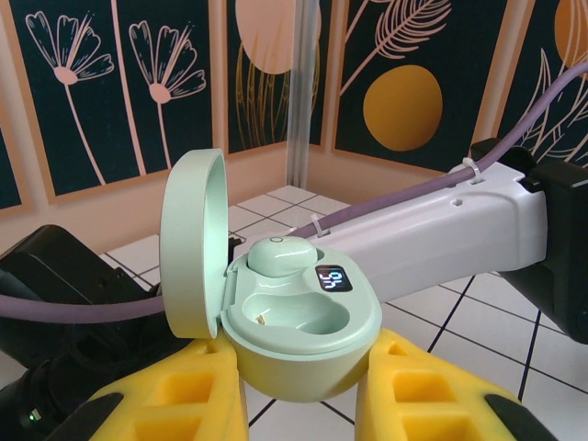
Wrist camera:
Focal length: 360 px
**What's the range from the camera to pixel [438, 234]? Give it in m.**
Approx. 0.204 m.

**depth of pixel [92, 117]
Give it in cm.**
Approx. 53.9 cm.

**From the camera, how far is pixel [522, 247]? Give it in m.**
Approx. 0.205 m.

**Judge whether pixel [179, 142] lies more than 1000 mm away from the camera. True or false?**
False.

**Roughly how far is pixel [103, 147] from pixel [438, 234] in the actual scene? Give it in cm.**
Approx. 53.8 cm.

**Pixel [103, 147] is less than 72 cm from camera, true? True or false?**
True.

